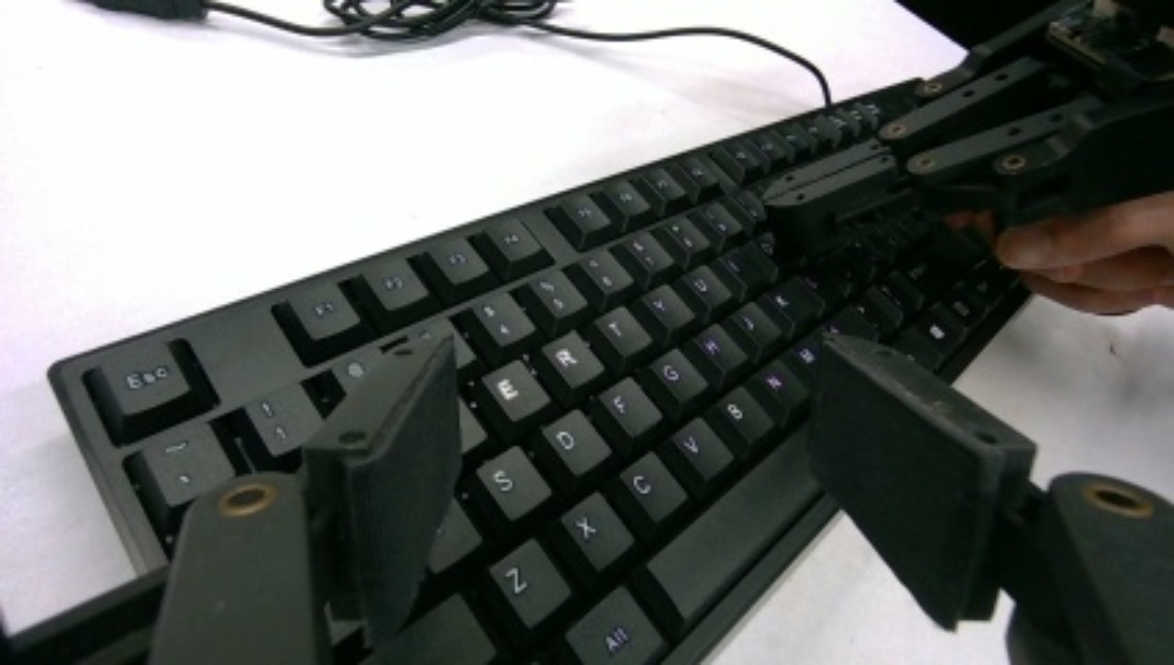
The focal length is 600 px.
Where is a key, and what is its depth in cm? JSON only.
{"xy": [148, 386], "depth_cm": 12.2}
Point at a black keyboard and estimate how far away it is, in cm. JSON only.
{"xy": [629, 317], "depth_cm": 17.3}
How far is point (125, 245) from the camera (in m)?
0.164
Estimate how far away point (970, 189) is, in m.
0.173
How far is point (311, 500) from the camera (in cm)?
6.7
